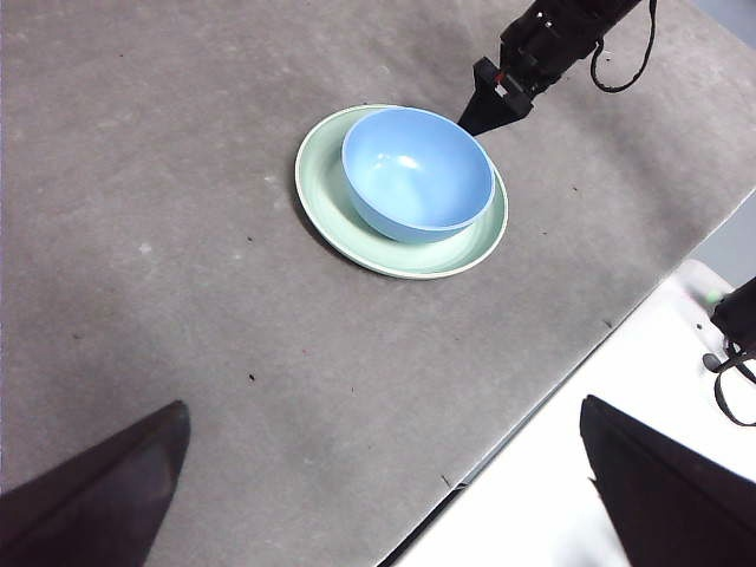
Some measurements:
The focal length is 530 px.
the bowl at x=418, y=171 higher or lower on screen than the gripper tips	higher
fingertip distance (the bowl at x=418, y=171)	41.7 cm
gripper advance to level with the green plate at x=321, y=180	38.8 cm
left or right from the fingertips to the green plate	left
